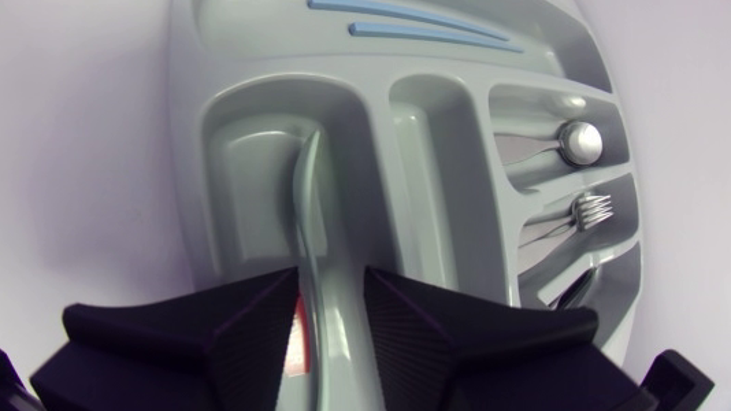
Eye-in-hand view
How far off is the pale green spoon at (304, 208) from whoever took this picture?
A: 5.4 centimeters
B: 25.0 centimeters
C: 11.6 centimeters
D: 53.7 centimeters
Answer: C
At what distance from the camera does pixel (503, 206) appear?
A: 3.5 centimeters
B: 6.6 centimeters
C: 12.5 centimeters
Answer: C
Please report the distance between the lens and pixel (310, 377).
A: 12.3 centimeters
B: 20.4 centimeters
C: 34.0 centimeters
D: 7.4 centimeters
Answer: A
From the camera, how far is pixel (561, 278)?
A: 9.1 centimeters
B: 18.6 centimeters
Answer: B
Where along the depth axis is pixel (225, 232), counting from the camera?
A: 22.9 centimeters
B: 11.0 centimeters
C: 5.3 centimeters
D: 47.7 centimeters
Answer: B
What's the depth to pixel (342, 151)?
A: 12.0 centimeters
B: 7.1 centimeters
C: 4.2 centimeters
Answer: A
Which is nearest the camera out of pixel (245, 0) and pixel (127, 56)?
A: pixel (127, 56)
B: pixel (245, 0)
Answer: A
